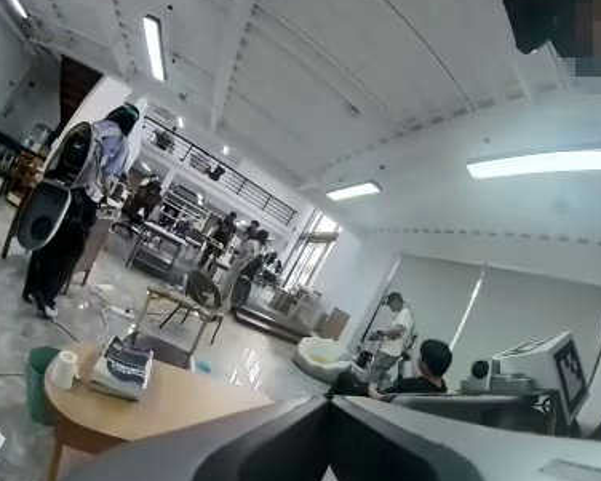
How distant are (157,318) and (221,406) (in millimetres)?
1990

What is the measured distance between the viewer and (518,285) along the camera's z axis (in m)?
2.433

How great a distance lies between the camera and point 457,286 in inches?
127.41

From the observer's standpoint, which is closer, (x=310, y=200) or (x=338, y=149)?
(x=338, y=149)

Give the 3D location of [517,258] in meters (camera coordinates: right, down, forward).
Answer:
(2.860, 0.133, 2.488)

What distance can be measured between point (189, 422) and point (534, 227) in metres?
3.655

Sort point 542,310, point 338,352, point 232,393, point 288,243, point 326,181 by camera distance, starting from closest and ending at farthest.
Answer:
point 232,393, point 542,310, point 338,352, point 326,181, point 288,243

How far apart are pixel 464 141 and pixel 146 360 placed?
2783mm

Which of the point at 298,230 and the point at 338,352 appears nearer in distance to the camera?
the point at 338,352

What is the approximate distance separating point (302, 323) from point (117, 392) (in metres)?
4.680

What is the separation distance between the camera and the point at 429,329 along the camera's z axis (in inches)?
128.81

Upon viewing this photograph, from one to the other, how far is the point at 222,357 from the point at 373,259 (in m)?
3.589

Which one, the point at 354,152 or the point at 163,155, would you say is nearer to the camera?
the point at 354,152

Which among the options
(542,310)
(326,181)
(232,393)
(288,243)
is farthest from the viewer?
(288,243)

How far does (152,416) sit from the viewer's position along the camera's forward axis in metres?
0.608

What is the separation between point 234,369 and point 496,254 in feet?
12.145

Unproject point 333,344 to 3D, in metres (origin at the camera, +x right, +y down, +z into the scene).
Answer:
(0.529, 1.718, 3.713)

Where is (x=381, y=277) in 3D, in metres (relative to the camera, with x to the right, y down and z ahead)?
(1.586, 0.703, 4.526)

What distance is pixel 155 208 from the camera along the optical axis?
5277mm

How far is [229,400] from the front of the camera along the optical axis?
36.83 inches

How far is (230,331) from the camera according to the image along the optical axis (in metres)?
3.362

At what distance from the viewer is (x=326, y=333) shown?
474.3 centimetres

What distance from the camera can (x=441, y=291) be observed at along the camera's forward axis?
3.438 m
